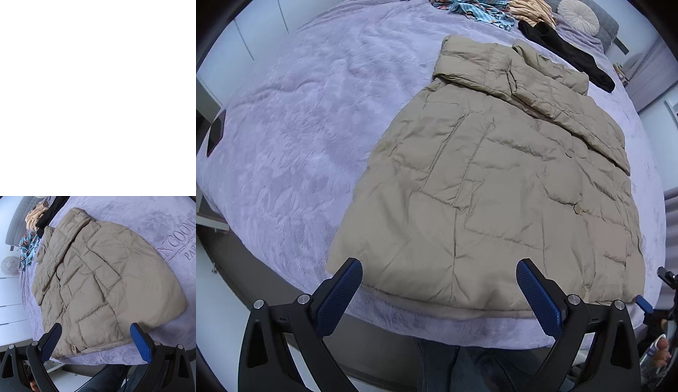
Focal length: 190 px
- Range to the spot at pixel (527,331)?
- Approximately 171 mm
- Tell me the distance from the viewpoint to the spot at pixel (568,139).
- Approximately 276 mm
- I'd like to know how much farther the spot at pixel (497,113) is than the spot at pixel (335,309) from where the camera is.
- Approximately 188 mm
